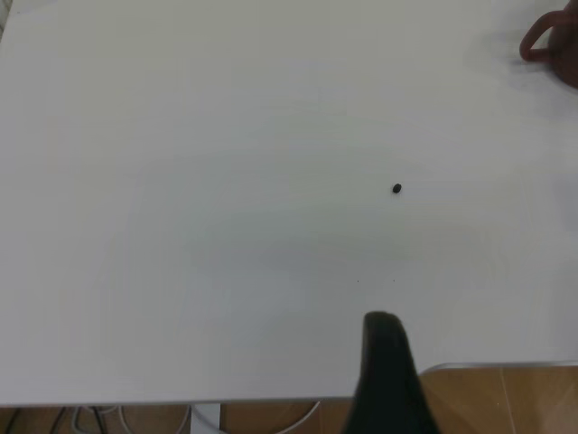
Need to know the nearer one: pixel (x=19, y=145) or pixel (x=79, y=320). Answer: pixel (x=79, y=320)
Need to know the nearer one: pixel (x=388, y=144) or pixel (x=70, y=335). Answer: pixel (x=70, y=335)
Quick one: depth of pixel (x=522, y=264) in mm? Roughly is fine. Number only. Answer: 494
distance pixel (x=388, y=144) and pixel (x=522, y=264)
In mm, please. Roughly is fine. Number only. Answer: 168
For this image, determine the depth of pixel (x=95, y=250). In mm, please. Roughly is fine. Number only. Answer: 510
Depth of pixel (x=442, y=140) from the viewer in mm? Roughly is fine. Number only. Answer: 550
